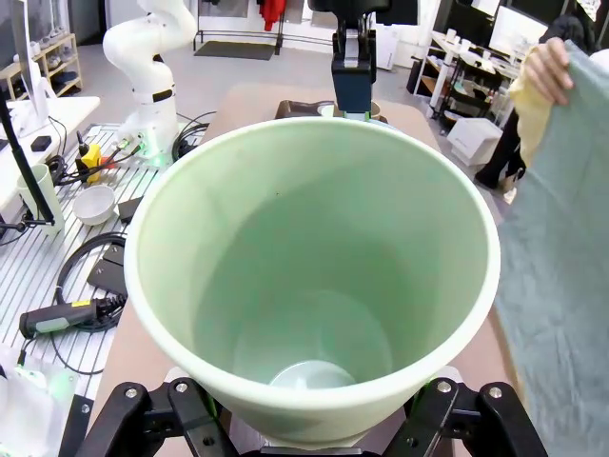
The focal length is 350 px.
The surface at (391, 82) is how far from the camera? -> Approx. 137.6 in
The surface at (257, 31) is how far from the camera? -> Approx. 143.8 in
The surface at (163, 24) is how far from the camera? -> Approx. 27.3 in
The surface at (51, 416) is how far from the camera? -> Approx. 15.9 in
The surface at (359, 26) is how far from the camera? -> Approx. 8.5 in
The surface at (390, 37) is how far from the camera? -> Approx. 136.3 in
Using depth, how far is the surface at (359, 26) from the surface at (163, 24)? -> Approx. 28.6 in
what depth is the surface at (144, 343) at -> Approx. 16.2 in
